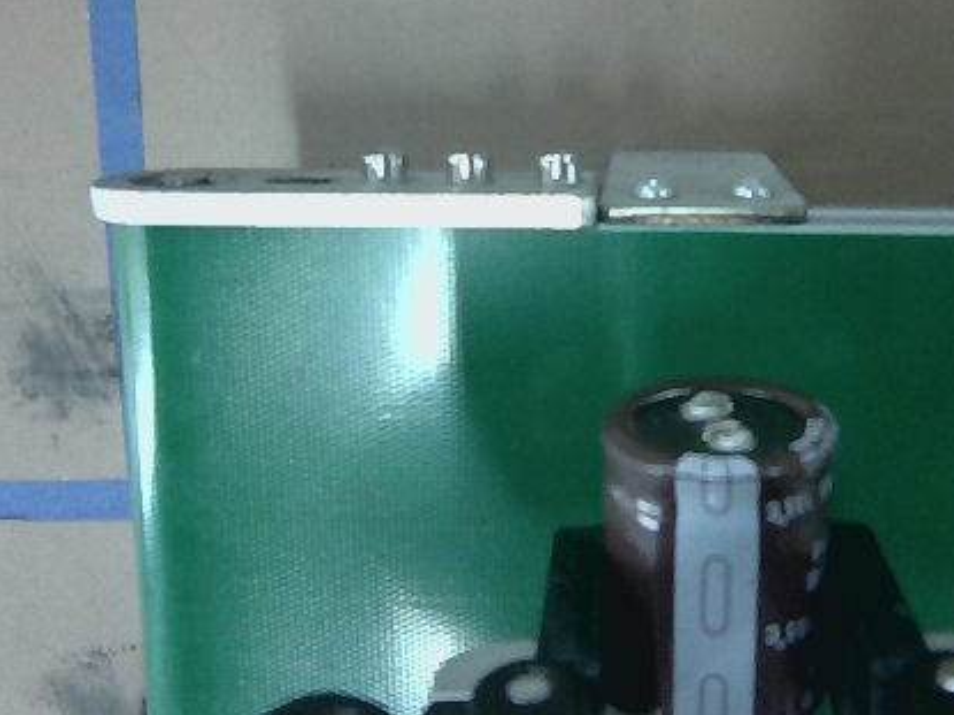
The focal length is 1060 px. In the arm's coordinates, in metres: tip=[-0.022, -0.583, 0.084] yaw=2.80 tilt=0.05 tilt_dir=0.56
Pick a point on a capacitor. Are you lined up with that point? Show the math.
Capacitor: pixel (716, 460)
Spot straight below the gripper: (709, 592)
Gap right in the picture ≈ 0.000 m
Gap up in the picture ≈ 0.034 m
Picture right, in the arm's axes = (cos(yaw), sin(yaw)) = (cos(2.80), sin(2.80)) = (-0.942, 0.335)
Picture up, in the arm's axes = (-sin(yaw), cos(yaw)) = (-0.335, -0.942)
Move = gap right × picture right + gap up × picture up = 0.000 × (-0.942, 0.335) + 0.034 × (-0.335, -0.942) = (-0.011, -0.032) m
Target = tip + move = (-0.022, -0.583) + (-0.011, -0.032) = (-0.033, -0.615) m
Length of the move = √((-0.011)² + (-0.032)²) = 0.034 m
Lined up (within 0.02 m)? 0.034 ≥ 0.02, so no
